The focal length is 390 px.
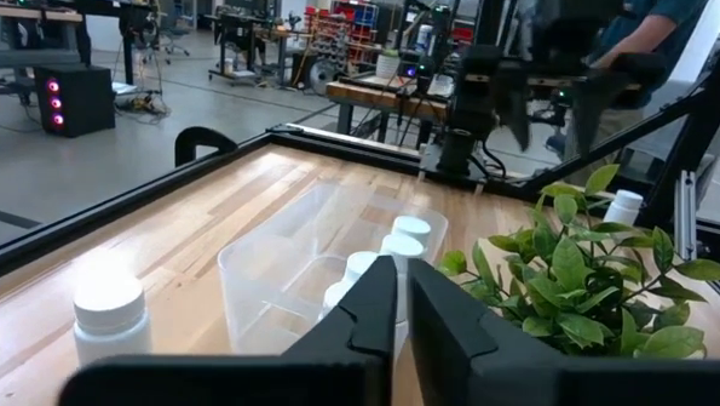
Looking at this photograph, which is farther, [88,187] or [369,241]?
[88,187]

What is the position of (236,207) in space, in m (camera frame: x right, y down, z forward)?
(-0.161, 0.006, 0.517)

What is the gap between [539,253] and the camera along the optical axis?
243 millimetres

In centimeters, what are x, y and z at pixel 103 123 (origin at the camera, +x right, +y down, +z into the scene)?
(-212.0, -66.0, 328.0)

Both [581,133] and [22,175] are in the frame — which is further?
[22,175]

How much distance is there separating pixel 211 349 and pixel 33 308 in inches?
5.70

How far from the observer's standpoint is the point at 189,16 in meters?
4.676

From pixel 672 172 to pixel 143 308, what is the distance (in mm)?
788

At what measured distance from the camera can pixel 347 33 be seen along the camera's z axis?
12.891 feet

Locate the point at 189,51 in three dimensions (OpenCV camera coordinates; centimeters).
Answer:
(-211.4, -187.7, 492.4)

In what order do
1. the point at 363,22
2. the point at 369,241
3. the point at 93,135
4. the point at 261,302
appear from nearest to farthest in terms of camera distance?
the point at 261,302 < the point at 369,241 < the point at 93,135 < the point at 363,22

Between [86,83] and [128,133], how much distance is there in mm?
465

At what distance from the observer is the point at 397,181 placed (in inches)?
27.89

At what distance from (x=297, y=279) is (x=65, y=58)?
3.840 meters

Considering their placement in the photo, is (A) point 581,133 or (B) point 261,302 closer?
(B) point 261,302

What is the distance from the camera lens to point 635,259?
9.78 inches

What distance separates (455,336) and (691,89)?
77.6cm

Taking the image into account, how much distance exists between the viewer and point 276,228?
356mm

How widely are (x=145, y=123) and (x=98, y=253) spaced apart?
3.735 m

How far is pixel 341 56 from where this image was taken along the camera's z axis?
4068 mm

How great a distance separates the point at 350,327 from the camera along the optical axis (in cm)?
6.7

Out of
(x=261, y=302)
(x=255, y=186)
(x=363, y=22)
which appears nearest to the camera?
(x=261, y=302)

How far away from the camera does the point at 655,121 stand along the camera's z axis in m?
0.627
